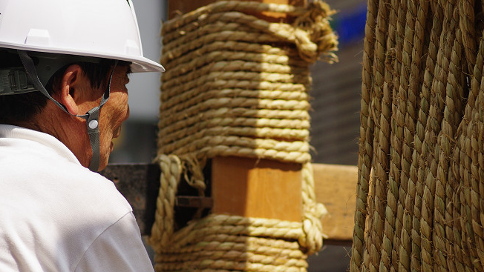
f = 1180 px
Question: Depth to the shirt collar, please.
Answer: 1.58 metres

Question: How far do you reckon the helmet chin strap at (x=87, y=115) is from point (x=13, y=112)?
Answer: 0.10 metres

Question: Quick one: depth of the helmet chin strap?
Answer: 1.65 metres

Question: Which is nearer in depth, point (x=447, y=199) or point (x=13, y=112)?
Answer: point (x=447, y=199)

